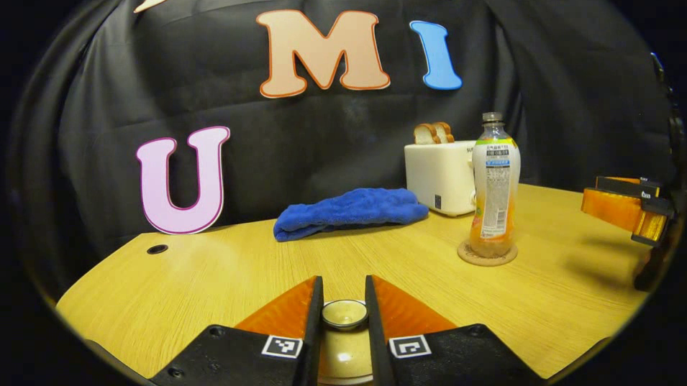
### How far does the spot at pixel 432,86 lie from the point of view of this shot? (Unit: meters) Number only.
0.577

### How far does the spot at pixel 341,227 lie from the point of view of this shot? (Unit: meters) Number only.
0.440

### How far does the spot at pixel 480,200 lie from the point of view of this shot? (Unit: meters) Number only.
0.237

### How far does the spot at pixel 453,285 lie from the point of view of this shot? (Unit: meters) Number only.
0.211

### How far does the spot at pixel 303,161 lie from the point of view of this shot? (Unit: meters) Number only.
0.587

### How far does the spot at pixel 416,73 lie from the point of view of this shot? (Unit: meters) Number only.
0.573

